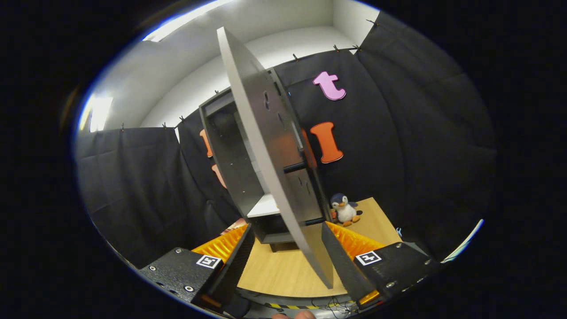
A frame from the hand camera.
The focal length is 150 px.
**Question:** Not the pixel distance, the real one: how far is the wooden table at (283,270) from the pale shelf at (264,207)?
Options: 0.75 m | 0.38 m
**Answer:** 0.38 m

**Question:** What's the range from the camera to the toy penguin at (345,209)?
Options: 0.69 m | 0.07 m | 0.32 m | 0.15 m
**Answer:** 0.69 m

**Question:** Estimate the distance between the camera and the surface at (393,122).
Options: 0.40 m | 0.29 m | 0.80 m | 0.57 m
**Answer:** 0.80 m

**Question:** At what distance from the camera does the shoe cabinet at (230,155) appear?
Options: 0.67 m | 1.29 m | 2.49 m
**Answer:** 0.67 m

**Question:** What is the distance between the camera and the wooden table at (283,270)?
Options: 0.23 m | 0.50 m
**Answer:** 0.50 m

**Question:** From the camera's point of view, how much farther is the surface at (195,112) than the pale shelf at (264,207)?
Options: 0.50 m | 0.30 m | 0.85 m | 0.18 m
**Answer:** 0.50 m

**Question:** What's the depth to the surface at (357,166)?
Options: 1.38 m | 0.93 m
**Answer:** 0.93 m

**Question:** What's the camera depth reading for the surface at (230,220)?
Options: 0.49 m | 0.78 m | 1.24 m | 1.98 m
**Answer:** 1.24 m

